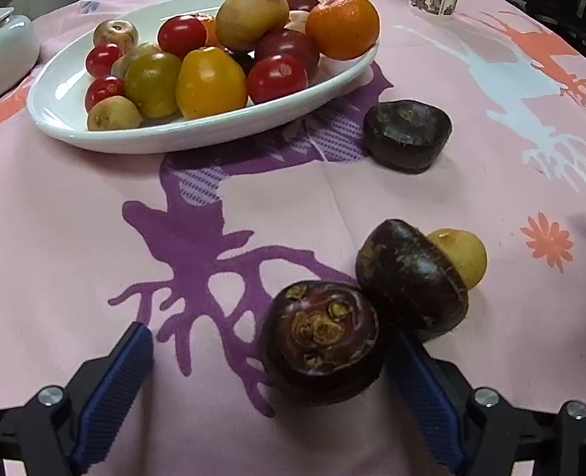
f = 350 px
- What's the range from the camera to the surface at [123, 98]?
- I'd say 16.1 cm.
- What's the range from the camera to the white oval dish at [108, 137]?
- I'd say 13.8 cm.
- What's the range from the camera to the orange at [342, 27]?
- I'd say 17.0 cm.
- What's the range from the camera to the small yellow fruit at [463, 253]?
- I'd say 11.9 cm.
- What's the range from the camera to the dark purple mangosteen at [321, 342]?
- I'd say 10.0 cm.
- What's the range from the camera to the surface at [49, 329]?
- I'd say 11.8 cm.
